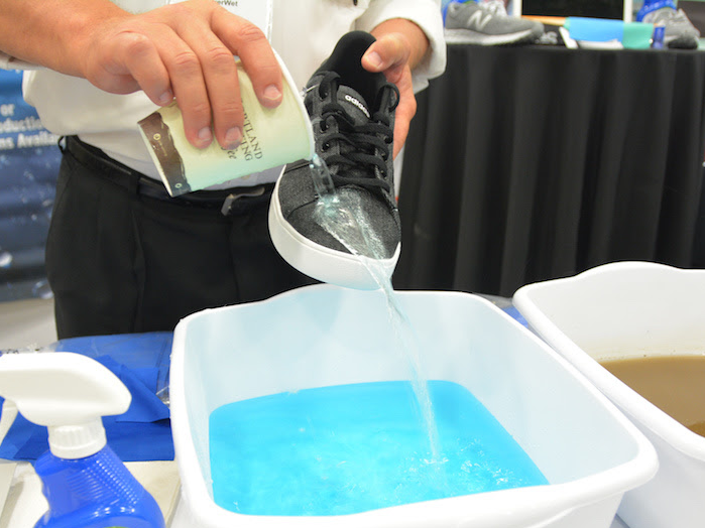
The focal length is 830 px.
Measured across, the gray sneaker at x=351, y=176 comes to 11.4 centimetres.
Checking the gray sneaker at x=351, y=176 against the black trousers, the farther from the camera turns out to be the black trousers.
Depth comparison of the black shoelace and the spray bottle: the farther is the black shoelace.
